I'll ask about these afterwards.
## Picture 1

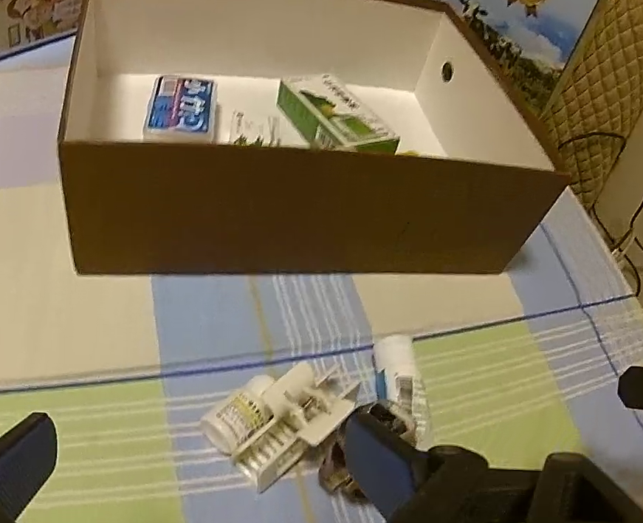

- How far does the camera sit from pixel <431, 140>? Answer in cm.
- approximately 54.9 cm
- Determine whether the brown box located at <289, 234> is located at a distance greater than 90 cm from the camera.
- no
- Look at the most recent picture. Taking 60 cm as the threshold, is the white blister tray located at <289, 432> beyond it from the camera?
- no
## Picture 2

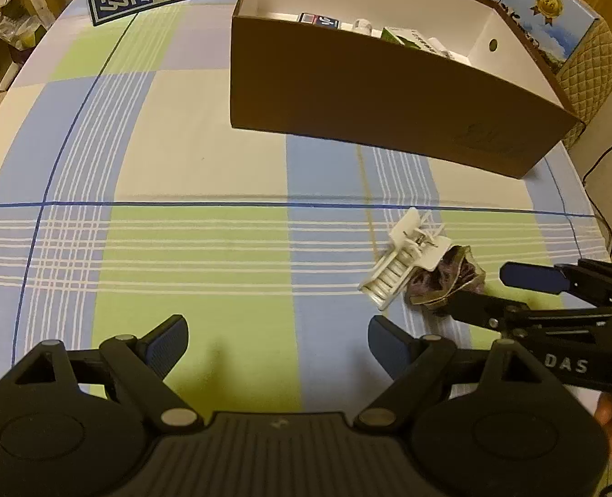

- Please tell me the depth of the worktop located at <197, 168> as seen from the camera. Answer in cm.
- approximately 27.4 cm
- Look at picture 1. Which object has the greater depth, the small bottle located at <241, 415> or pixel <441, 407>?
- pixel <441, 407>
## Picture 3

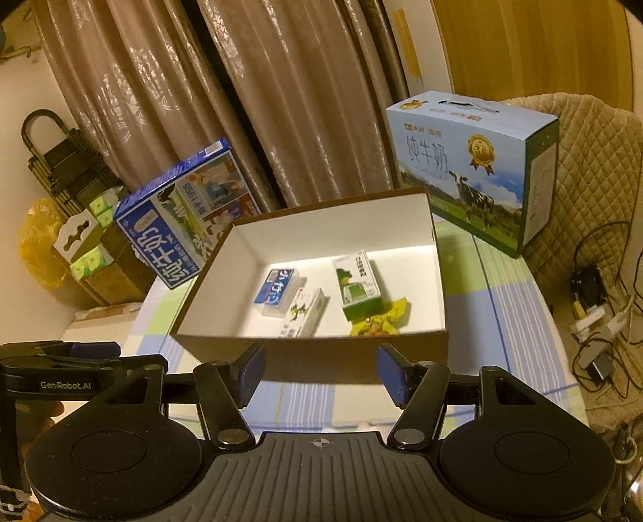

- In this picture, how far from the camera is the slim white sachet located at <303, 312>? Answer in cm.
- approximately 44.3 cm
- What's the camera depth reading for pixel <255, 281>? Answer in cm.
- approximately 56.9 cm
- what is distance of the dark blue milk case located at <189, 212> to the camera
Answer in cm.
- approximately 56.0 cm
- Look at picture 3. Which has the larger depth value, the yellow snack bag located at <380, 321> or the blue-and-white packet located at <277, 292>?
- the blue-and-white packet
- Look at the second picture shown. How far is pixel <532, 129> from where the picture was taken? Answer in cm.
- approximately 27.0 cm
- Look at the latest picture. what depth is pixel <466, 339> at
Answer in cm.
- approximately 35.3 cm
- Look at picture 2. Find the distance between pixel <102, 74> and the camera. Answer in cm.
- approximately 29.9 cm
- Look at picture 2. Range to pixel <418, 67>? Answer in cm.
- approximately 22.5 cm
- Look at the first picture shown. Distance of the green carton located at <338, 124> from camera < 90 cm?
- yes
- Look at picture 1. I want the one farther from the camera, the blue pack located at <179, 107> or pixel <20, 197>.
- the blue pack located at <179, 107>
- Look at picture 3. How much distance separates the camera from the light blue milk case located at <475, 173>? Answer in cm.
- approximately 38.0 cm
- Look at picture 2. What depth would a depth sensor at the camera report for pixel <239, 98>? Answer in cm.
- approximately 26.2 cm
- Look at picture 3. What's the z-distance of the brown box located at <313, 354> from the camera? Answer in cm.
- approximately 31.3 cm
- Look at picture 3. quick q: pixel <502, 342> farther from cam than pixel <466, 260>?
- no
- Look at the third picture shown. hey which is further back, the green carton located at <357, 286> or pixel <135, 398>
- the green carton located at <357, 286>
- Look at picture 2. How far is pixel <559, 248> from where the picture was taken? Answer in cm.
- approximately 32.4 cm
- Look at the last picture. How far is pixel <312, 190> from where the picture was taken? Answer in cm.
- approximately 163.0 cm
